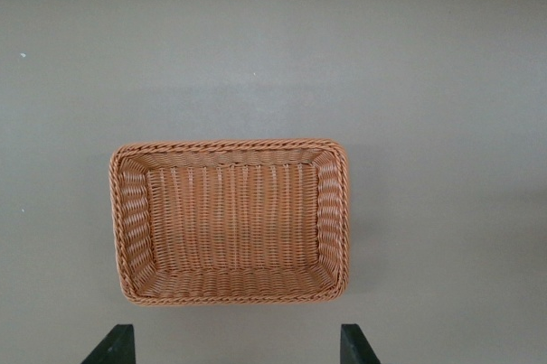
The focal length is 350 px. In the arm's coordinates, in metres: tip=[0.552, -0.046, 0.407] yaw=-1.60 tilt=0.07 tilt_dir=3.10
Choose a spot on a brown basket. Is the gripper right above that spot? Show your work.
Brown basket: pixel (222, 220)
Where the gripper would land: (254, 200)
Offset right in the picture ≈ -0.050 m
Offset up in the picture ≈ -0.032 m
Picture right, in the arm's axes = (cos(yaw), sin(yaw)) = (cos(-1.60), sin(-1.60)) = (-0.029, -1.000)
Picture up, in the arm's axes = (-sin(yaw), cos(yaw)) = (1.000, -0.029)
Move = offset right × picture right + offset up × picture up = -0.050 × (-0.029, -1.000) + (-0.032) × (1.000, -0.029) = (-0.031, 0.051) m
Target = tip + move = (0.552, -0.046) + (-0.031, 0.051) = (0.521, 0.005) m
Distance to move = √((-0.031)² + 0.051²) = 0.060 m
Lined up (within 0.02 m)? 0.060 ≥ 0.02, so no
